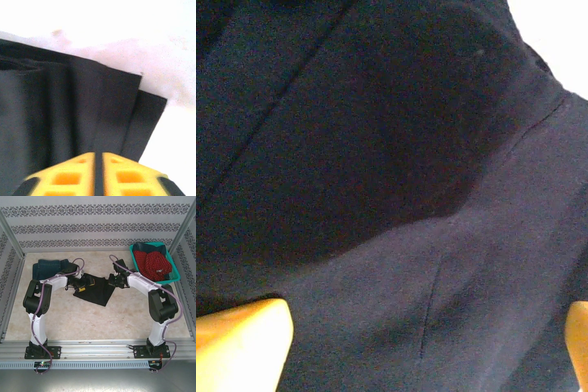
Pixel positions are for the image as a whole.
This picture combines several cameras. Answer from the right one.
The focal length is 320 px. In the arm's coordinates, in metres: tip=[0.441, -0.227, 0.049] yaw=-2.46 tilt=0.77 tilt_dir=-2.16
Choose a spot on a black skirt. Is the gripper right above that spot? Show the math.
Black skirt: pixel (413, 204)
Where the gripper would land: (377, 284)
Offset right in the picture ≈ 0.014 m
Offset up in the picture ≈ 0.026 m
Picture right, in the arm's axes = (cos(yaw), sin(yaw)) = (cos(-2.46), sin(-2.46)) = (-0.777, -0.630)
Picture up, in the arm's axes = (-sin(yaw), cos(yaw)) = (0.630, -0.777)
Move = offset right × picture right + offset up × picture up = 0.014 × (-0.777, -0.630) + 0.026 × (0.630, -0.777) = (0.006, -0.029) m
Target = tip + move = (0.441, -0.227) + (0.006, -0.029) = (0.447, -0.256) m
Length of the move = √(0.006² + (-0.029)²) = 0.030 m
Lined up (within 0.02 m)? 0.030 ≥ 0.02, so no
